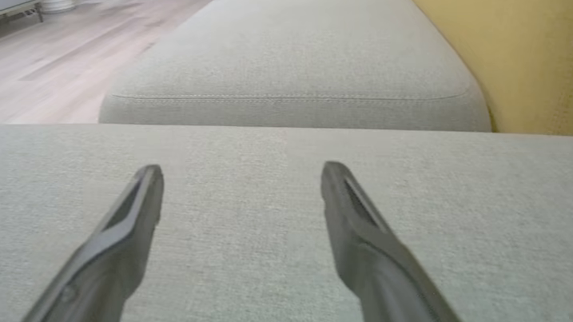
Work out which of point column 429, row 138 and point column 372, row 81 is closer to the camera.

Point column 429, row 138

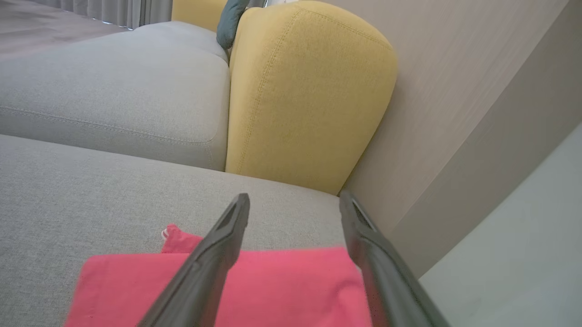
Work out which of point column 218, row 59 and point column 163, row 53 is closer to the camera.

Point column 163, row 53

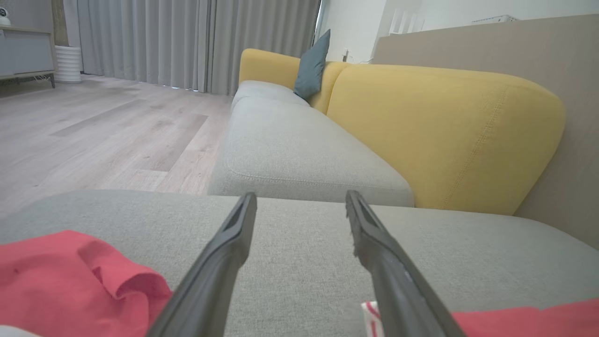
Work out which of point column 235, row 81 and point column 324, row 294 is closer to the camera.

Point column 324, row 294

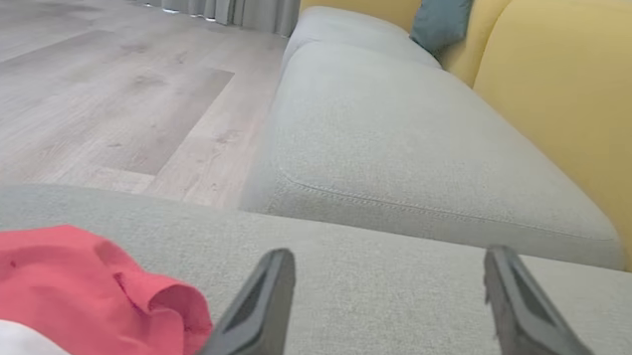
Work out which of point column 102, row 26 and point column 467, row 90 is closer to the camera.

Point column 467, row 90

